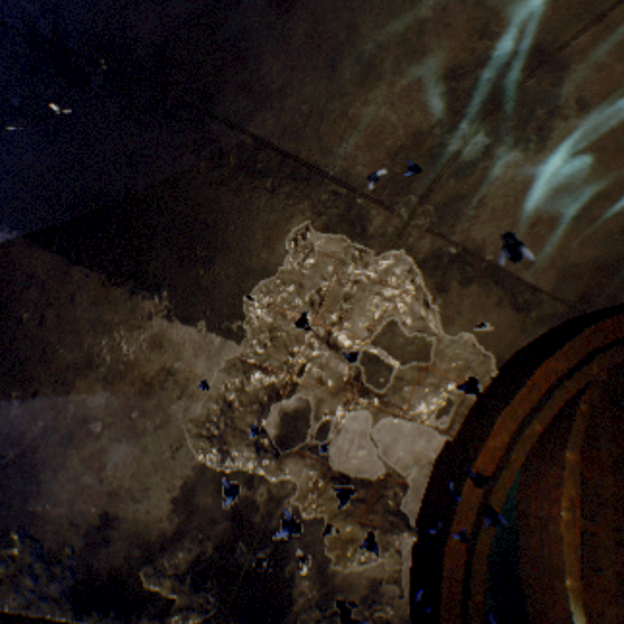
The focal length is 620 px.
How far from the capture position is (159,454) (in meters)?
3.19

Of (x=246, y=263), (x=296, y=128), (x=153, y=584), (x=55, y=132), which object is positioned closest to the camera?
(x=55, y=132)

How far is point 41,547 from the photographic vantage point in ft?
9.89

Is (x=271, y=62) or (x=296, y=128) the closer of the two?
(x=271, y=62)

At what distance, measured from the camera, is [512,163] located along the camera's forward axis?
3.43m

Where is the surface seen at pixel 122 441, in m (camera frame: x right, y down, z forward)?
(-0.94, 0.61, 3.07)

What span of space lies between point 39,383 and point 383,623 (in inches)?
103

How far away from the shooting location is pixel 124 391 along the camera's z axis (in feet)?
9.85

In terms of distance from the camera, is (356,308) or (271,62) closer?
(271,62)

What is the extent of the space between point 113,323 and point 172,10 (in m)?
1.49

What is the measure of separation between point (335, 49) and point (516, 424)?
2.45m

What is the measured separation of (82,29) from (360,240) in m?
1.77

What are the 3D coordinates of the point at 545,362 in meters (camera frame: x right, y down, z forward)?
(1.33, 0.25, 4.00)

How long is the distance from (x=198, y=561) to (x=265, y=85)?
2466 millimetres

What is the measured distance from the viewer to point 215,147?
2808mm

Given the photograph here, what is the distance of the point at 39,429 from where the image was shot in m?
2.91

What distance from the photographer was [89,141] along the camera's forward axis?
2704mm

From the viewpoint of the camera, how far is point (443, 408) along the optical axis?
4022mm

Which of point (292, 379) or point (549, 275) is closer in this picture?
point (292, 379)

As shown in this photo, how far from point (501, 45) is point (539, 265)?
1478 mm

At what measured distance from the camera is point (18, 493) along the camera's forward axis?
2933 mm

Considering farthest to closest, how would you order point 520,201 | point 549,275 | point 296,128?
1. point 549,275
2. point 520,201
3. point 296,128

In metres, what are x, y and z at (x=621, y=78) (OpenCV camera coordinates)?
(1.49, -1.16, 3.13)
